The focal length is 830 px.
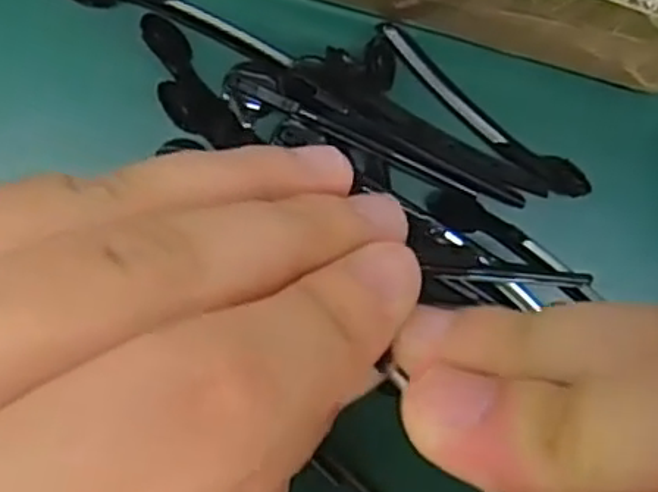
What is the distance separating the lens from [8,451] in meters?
0.09

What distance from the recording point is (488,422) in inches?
4.07

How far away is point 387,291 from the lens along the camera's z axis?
119 mm

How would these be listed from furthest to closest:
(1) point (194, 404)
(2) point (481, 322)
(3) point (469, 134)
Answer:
1. (3) point (469, 134)
2. (2) point (481, 322)
3. (1) point (194, 404)

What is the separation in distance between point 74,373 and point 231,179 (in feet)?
0.15

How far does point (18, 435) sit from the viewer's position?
0.296 feet

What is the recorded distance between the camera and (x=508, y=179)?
0.769 ft

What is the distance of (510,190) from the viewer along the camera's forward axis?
235 millimetres

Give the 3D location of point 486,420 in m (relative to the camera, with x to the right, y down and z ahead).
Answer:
(0.020, 0.022, 0.103)

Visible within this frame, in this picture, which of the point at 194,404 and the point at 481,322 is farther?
the point at 481,322

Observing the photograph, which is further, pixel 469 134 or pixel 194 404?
pixel 469 134

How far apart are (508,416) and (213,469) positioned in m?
0.04

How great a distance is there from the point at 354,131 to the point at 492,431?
0.14m

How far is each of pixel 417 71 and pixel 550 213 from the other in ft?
0.18

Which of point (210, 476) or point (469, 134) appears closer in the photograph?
point (210, 476)

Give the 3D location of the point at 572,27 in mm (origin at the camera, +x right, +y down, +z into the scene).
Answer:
(59, -53, 198)

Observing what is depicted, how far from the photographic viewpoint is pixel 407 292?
122mm

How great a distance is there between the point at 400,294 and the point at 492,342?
0.049ft

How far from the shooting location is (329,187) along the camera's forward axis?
13.7 centimetres

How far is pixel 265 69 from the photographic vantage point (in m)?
0.23

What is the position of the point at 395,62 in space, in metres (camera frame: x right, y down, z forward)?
(0.019, -0.052, 0.233)

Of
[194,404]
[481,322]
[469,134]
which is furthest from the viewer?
[469,134]

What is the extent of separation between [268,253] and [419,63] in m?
0.13
